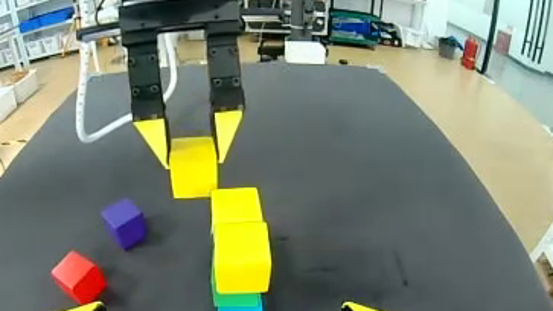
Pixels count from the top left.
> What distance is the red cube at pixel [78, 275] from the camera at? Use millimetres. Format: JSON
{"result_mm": 228}
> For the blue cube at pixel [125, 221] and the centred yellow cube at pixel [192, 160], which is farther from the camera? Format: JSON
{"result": "blue cube"}
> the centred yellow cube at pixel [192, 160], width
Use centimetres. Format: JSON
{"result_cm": 3.2}
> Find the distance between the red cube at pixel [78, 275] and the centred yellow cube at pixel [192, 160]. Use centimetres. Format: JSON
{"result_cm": 12.9}
